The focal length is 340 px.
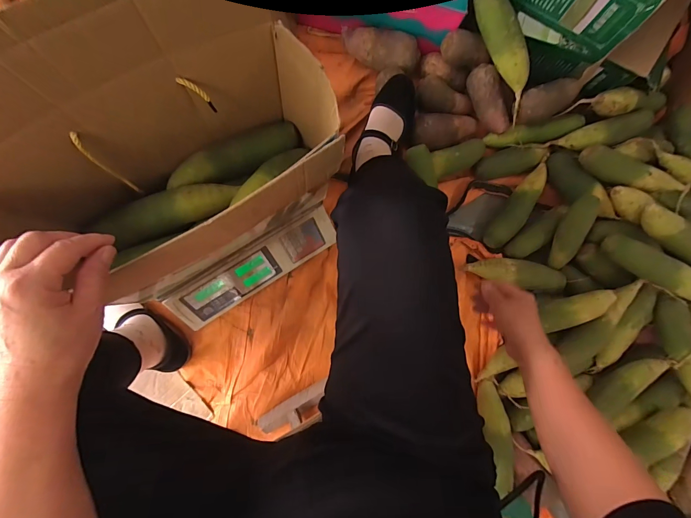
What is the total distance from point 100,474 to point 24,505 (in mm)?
241

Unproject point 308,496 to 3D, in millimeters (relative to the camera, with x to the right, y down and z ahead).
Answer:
(-33, 208, 294)

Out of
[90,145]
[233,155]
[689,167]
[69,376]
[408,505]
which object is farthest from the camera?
[689,167]

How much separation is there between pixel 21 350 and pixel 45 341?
13 millimetres

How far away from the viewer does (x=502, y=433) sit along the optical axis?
0.662 m

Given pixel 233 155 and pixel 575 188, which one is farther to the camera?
pixel 575 188

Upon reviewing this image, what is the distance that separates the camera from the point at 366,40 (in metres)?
0.700

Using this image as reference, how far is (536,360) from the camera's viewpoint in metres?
0.390

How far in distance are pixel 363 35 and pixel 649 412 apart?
37.04 inches

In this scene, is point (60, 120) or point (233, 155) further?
point (233, 155)

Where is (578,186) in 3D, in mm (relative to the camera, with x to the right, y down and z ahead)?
(506, -158, 728)

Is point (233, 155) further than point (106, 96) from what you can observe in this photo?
Yes

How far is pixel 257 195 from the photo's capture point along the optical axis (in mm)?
335

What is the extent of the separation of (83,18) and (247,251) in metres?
0.388

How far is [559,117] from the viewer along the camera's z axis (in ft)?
2.337

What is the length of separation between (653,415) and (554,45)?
0.749m

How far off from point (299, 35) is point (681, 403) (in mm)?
1107

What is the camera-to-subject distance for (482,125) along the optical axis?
2.440 feet

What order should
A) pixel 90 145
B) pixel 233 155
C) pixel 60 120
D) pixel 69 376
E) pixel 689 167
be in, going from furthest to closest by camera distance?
1. pixel 689 167
2. pixel 233 155
3. pixel 90 145
4. pixel 60 120
5. pixel 69 376

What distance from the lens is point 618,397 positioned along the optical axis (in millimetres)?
657

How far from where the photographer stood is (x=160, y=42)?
315 mm

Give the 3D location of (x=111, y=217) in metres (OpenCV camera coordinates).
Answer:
(-0.326, -0.058, 0.468)

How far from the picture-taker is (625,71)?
68.7cm
